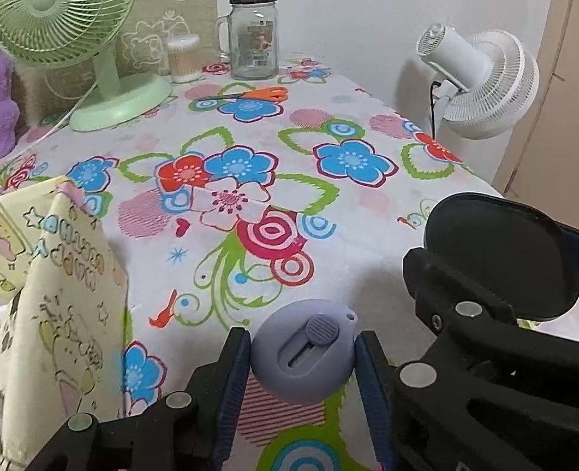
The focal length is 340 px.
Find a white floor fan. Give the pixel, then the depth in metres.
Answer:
(482,80), 0.587 metres

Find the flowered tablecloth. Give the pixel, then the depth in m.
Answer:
(242, 175), 0.310 m

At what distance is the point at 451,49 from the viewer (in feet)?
1.800

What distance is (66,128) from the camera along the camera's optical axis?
1.394 feet

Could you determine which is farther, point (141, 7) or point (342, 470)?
point (141, 7)

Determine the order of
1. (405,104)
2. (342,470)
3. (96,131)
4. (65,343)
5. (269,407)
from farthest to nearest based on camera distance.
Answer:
1. (405,104)
2. (96,131)
3. (269,407)
4. (342,470)
5. (65,343)

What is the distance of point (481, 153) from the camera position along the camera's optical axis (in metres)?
1.107

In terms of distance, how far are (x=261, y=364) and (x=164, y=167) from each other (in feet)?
0.880

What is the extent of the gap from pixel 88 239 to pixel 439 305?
17.5 centimetres

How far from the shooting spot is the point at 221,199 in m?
0.282

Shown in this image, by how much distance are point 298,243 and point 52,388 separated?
189 mm

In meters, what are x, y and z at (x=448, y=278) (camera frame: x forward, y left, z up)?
(0.093, -0.048, -0.013)

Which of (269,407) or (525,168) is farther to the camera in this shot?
(525,168)

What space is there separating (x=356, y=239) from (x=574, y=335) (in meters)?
0.198

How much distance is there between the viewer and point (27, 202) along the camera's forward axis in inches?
5.94

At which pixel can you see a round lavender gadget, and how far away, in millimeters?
(304, 350), 117 millimeters

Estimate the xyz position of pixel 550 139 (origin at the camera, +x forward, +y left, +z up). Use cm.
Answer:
(88.5, -91.7, 35.3)

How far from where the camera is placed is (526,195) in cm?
107.9

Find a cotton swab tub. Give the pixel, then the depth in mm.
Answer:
[184, 58], 477 mm

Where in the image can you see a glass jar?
(252,39)

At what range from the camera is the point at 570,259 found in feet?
0.348

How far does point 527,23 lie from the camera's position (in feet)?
2.367
